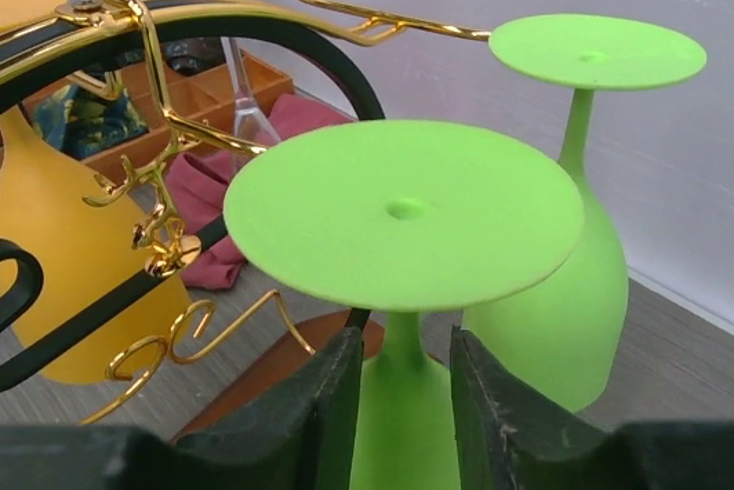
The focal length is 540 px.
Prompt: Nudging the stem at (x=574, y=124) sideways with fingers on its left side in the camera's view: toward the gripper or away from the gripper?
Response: away from the gripper

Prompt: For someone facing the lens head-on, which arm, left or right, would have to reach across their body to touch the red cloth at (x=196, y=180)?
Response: left

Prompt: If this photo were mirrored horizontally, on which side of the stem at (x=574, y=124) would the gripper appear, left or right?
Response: right

